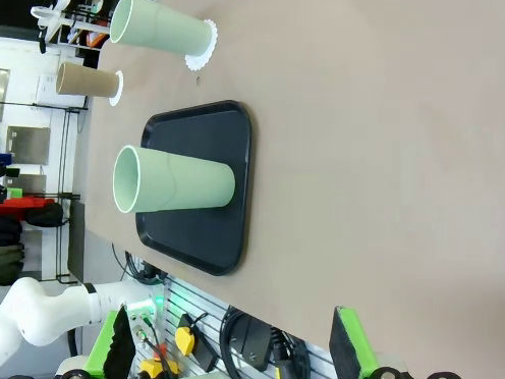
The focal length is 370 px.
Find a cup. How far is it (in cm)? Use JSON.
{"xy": [152, 179], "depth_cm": 44.0}
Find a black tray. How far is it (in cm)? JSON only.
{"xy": [204, 238], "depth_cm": 59.8}
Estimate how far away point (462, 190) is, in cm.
28.6
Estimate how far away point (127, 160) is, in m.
0.481
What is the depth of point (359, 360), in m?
0.104
